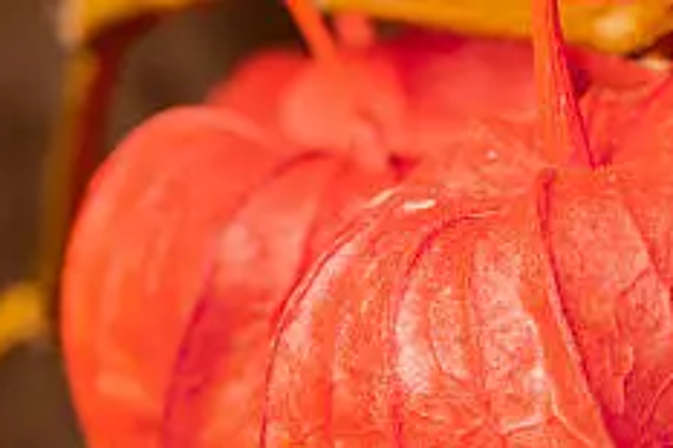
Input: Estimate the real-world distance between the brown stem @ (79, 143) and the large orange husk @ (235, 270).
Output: 1.7 inches
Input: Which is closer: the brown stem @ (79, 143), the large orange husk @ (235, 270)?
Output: the large orange husk
